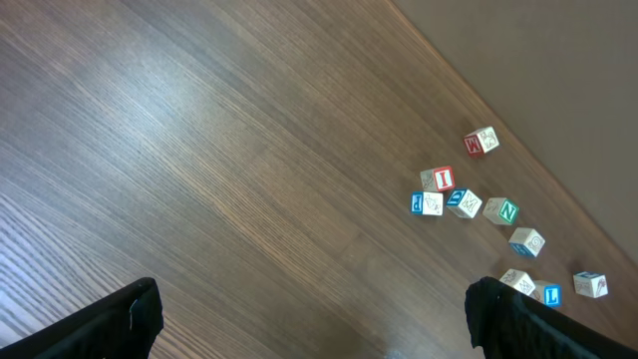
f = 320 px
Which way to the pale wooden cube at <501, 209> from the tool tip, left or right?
Right
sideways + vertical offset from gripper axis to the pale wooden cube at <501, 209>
261 mm right and 169 mm down
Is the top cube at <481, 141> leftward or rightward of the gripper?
Right
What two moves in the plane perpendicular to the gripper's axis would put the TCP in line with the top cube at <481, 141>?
231 mm right and 80 mm down
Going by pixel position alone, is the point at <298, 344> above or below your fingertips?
Below
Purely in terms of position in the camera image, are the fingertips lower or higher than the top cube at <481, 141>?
Lower
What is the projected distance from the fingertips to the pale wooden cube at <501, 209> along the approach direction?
325 mm
